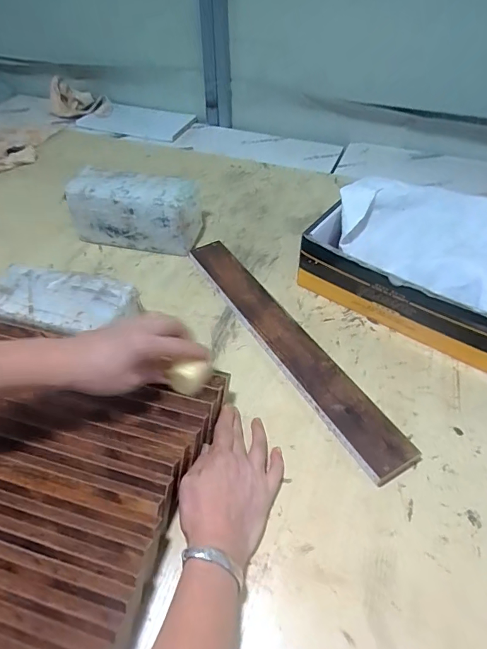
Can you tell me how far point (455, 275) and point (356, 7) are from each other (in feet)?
2.748

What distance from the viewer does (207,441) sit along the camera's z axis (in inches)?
18.98

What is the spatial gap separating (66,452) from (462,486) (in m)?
0.417

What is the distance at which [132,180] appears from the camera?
28.41 inches

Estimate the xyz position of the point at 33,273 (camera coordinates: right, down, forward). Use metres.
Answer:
(-0.301, -0.074, 0.622)

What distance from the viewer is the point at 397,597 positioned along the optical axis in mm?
394

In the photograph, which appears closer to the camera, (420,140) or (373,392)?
(373,392)

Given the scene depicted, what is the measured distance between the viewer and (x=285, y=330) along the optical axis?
0.597 metres

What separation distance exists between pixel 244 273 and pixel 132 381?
320 mm

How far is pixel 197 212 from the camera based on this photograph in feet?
2.434

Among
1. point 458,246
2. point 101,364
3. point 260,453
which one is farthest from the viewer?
point 458,246

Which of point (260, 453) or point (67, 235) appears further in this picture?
point (67, 235)

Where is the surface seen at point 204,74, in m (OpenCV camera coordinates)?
(-0.091, -0.590, 1.025)

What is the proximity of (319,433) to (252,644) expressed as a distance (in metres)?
0.217

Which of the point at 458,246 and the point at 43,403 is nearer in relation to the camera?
the point at 43,403

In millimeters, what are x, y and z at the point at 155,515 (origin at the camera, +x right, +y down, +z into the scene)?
(-79, 173, 392)

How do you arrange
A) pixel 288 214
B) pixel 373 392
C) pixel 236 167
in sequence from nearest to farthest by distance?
pixel 373 392 → pixel 288 214 → pixel 236 167

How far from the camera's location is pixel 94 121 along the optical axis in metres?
1.127

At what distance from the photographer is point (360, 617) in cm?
38.3

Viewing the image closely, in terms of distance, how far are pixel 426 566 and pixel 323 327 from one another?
1.050 ft

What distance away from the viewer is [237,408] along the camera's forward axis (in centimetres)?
53.3

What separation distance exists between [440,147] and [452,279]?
625 mm

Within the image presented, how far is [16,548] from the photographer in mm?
374
